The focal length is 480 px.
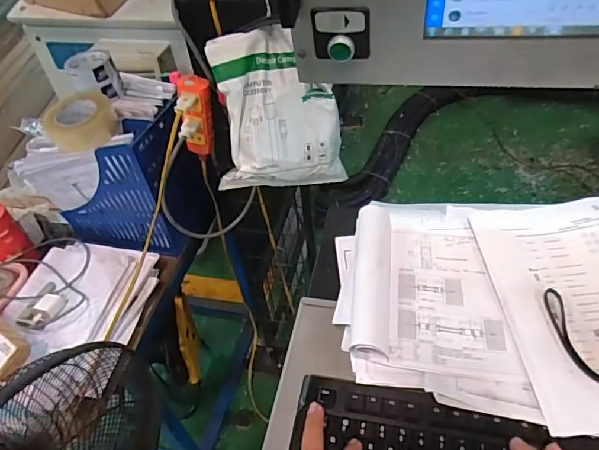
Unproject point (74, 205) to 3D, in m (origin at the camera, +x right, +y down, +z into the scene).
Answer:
(-0.490, -0.043, 1.036)

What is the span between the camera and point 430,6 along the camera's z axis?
1.569 feet

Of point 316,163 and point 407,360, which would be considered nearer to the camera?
point 407,360

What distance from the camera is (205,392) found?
1684mm

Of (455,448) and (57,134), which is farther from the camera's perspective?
(57,134)

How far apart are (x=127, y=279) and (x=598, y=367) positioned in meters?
0.85

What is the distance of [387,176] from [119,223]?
1648 mm

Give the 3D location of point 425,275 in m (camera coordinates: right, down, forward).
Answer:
(0.160, 0.064, 0.606)

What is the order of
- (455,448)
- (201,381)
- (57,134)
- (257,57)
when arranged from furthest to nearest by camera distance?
(201,381)
(57,134)
(257,57)
(455,448)

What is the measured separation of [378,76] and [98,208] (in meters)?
0.72

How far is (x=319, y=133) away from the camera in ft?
2.71

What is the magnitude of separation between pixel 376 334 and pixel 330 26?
0.33 meters

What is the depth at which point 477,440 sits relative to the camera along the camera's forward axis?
1.522 ft

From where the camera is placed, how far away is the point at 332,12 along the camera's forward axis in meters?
0.49

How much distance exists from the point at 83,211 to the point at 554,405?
37.71 inches

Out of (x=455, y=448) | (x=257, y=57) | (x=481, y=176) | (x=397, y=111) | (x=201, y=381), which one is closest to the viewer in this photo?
(x=455, y=448)

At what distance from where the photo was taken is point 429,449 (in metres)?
0.47

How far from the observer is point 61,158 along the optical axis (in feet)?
2.98

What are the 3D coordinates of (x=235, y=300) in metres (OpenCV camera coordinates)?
(-0.280, 0.328, 2.071)

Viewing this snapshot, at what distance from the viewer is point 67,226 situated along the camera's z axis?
3.864 ft

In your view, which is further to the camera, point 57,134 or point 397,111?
point 397,111

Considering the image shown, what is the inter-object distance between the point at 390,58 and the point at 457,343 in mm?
354

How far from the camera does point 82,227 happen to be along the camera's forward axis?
1122mm
